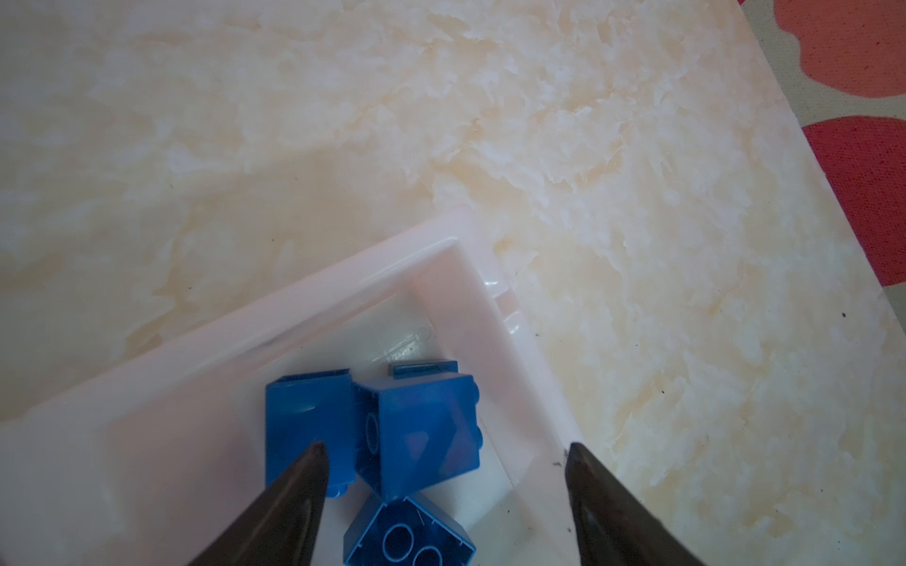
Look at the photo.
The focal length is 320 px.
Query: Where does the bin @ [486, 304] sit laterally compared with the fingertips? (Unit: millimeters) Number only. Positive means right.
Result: +15
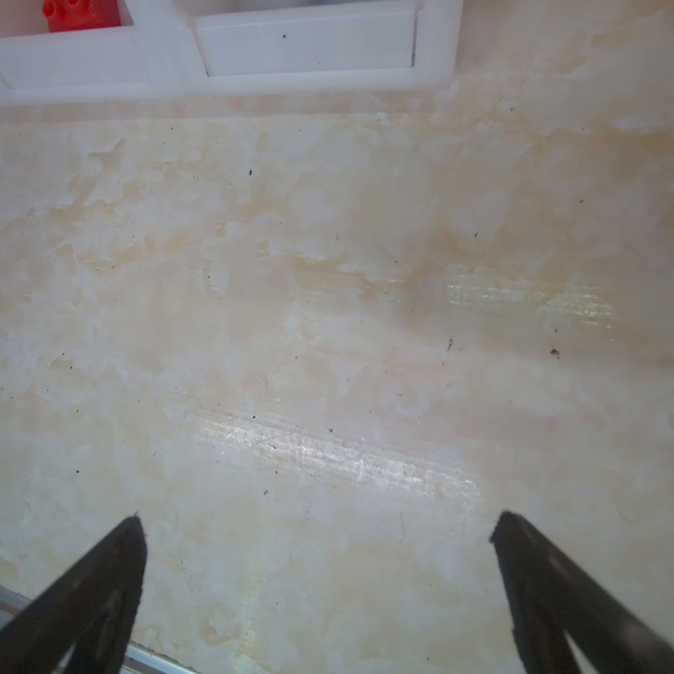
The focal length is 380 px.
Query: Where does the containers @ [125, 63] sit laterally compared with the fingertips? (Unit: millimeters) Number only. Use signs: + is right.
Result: -87
